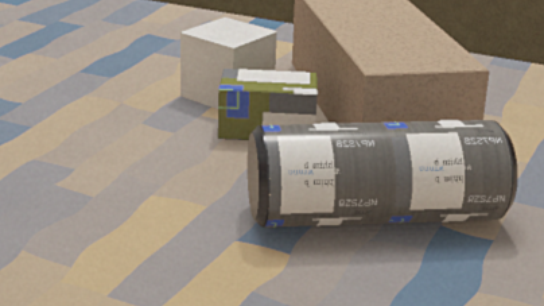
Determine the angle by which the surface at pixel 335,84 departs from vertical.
~0°

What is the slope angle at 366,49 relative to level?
~0°

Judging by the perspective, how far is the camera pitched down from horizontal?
~25°

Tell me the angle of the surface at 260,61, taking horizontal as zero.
~90°

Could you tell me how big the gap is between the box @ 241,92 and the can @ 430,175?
~6.7cm

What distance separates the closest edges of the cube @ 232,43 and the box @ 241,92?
~0.5cm

